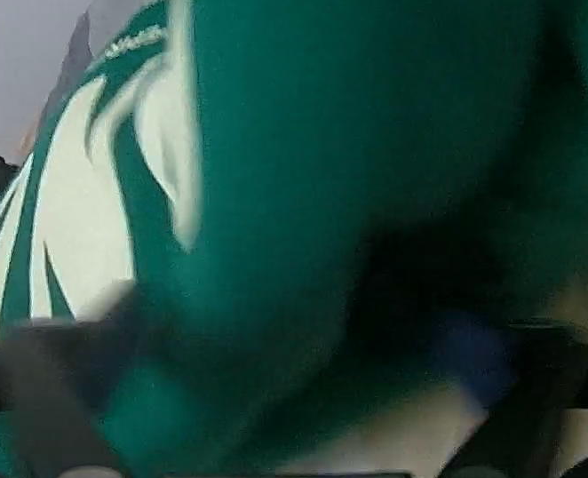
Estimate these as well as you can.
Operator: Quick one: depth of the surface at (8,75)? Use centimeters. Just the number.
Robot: 172.6
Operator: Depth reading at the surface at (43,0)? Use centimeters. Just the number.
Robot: 158.5
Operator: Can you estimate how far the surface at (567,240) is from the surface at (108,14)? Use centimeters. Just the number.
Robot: 50.5
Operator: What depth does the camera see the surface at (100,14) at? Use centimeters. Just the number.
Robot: 56.4
